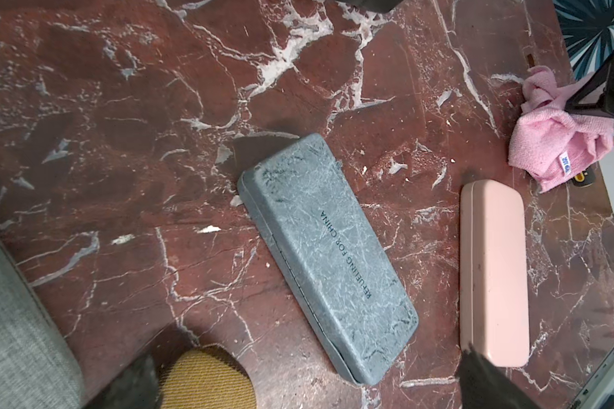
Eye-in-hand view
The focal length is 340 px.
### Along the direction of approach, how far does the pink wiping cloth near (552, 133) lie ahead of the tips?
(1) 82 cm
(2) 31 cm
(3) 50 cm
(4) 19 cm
(2) 31 cm

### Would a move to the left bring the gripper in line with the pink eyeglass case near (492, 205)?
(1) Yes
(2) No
(2) No

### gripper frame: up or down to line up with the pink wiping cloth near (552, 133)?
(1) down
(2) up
(1) down

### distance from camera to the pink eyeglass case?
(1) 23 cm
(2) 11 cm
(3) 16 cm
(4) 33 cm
(4) 33 cm

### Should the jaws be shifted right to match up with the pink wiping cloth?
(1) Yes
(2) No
(1) Yes

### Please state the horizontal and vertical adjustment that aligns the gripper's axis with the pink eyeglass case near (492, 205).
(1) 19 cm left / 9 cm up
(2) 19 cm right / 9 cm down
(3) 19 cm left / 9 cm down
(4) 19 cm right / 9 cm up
(2) 19 cm right / 9 cm down

